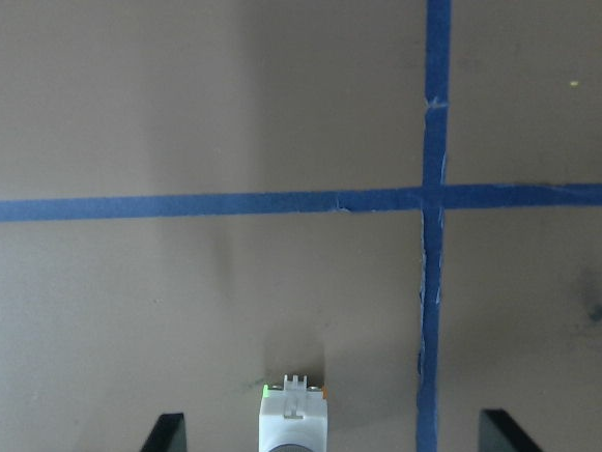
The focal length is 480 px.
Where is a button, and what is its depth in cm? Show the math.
Pixel: (290, 441)
Opposite edges: (259, 435), (326, 438)
Apparent span = sqrt((326 - 259)^2 + (438 - 435)^2) = 67 px
Real span ≈ 2.9 cm
Distance from the camera = focal length * real span / apparent span = 480 * 2.9 / 67 = 20.8 cm
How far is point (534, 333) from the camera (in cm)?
22.8
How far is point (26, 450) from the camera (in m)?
0.255
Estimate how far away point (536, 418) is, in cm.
23.9
